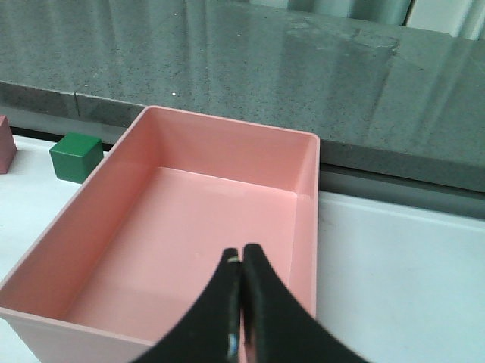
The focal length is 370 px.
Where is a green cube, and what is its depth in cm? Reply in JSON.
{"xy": [76, 154], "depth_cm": 49.9}
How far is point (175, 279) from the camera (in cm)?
41.1
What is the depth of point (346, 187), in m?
0.56
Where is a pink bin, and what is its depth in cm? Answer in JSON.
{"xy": [191, 185], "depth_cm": 53.8}
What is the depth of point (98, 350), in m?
0.28
